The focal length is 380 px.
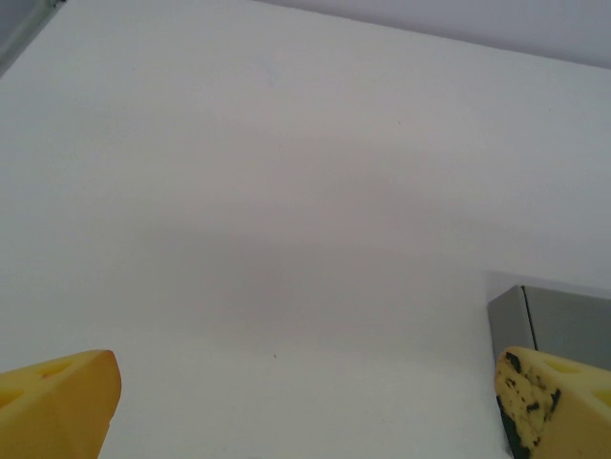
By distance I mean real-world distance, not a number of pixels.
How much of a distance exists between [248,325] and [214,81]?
0.27 metres

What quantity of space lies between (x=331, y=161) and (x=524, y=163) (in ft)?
0.68

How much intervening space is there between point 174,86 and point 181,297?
231mm

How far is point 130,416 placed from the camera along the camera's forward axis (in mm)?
235

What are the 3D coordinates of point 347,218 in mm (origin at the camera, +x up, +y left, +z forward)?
(10, -40, 329)

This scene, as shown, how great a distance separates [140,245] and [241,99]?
18.5 centimetres

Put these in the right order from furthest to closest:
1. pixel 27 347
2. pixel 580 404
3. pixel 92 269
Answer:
pixel 92 269 → pixel 27 347 → pixel 580 404

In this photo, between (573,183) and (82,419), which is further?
(573,183)

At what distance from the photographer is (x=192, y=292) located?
28.0 centimetres

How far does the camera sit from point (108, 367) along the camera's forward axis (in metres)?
0.09

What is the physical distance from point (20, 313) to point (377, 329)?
0.26 m

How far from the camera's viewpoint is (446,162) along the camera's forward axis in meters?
0.38

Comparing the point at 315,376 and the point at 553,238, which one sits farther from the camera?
the point at 553,238

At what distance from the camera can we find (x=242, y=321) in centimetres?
27.4

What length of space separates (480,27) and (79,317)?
55.8 cm

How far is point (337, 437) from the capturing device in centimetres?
24.3

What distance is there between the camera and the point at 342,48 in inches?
17.83

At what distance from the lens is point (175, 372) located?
0.825 feet

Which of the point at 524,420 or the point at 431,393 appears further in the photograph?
the point at 431,393

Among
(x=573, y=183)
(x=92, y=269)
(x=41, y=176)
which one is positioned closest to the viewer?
(x=92, y=269)

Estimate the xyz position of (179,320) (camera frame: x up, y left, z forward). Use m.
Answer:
(-0.065, 0.088, 0.269)

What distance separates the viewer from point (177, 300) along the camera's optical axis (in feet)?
0.91

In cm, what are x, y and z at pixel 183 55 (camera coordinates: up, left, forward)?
(19.2, 13.1, 41.3)
